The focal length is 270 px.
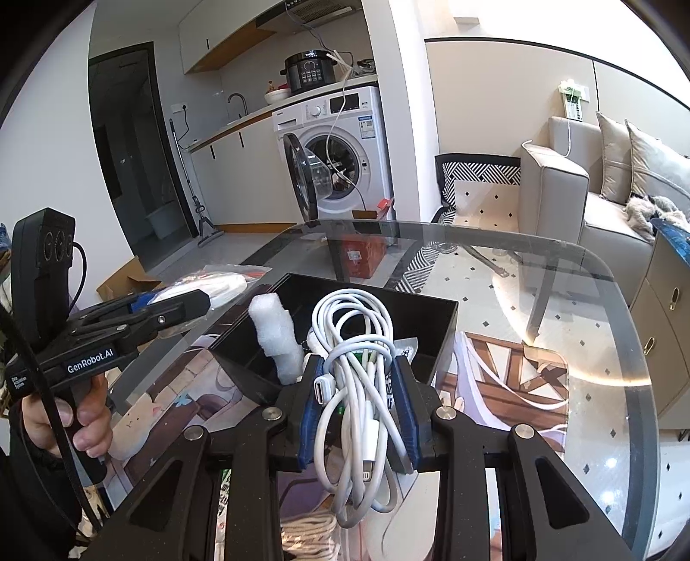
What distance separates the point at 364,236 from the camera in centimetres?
55.5

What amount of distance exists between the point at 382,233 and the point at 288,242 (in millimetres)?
213

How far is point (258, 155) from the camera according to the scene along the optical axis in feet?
4.819

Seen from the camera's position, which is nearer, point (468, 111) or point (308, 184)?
point (308, 184)

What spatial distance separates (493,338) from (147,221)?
3.096 m

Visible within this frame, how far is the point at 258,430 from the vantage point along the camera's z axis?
6.9 cm

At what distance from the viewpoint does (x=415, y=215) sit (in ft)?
4.029

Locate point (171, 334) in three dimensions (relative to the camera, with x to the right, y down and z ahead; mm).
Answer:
(-133, 25, 153)

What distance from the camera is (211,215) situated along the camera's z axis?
2.077 meters

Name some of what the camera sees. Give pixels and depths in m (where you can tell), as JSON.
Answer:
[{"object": "white foam roll", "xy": [278, 337], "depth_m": 0.211}, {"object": "patterned mat", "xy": [509, 380], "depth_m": 0.206}, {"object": "beige rope coil", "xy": [308, 535]}]

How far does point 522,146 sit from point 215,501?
159.5 centimetres

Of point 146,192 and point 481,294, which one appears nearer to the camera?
point 481,294

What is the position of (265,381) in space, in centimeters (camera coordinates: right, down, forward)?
(-6.3, 5.6, 16.5)

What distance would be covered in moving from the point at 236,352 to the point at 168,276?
199.8 cm

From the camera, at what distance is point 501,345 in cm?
23.9

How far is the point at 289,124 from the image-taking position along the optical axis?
3.697 ft

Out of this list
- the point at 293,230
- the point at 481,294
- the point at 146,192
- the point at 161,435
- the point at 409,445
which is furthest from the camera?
the point at 146,192

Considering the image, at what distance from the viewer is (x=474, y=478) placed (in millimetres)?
51
